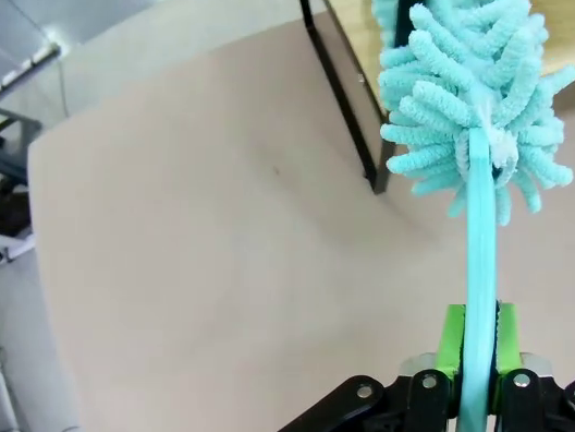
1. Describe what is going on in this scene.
A gripper with green-tipped jaws is holding a turquoise duster by its handle. The fluffy head reaches toward a light wooden surface with a black metal frame, above a plain beige surface. Some grey floor and dark objects are visible along the left side.
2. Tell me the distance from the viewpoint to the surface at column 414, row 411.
3.5 inches
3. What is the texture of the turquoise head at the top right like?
It is fluffy, with many soft, fuzzy finger-like strands.
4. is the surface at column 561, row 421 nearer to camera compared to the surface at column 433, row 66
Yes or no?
Yes
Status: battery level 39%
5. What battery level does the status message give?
The battery level is 39%.
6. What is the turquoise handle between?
The turquoise handle is between the green jaws of the gripper.
